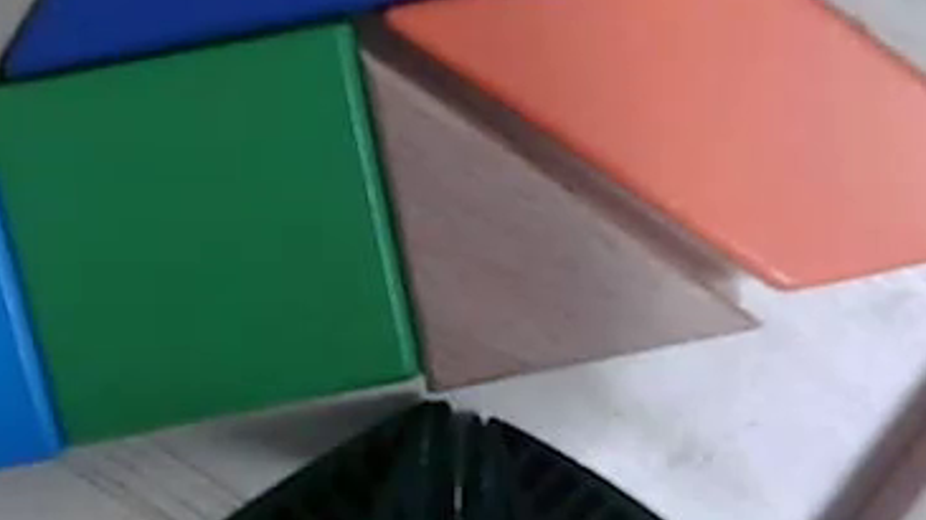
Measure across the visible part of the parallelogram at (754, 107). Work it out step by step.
Physical size ≈ 2.6 cm
Edges: (675, 224), (824, 6)
Apparent size = √((824 - 675)² + (224 - 6)²) = 264 px
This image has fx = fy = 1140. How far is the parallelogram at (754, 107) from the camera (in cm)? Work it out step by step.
Depth = focal length × physical size / apparent size = 1140 × 2.6 / 264 = 11.2 cm
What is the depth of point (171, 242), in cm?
11.1
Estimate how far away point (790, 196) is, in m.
0.115
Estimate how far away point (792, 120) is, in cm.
11.4
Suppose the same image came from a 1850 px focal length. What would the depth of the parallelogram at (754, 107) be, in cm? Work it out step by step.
Depth = focal length × physical size / apparent size = 1850 × 2.6 / 264 = 18.2 cm
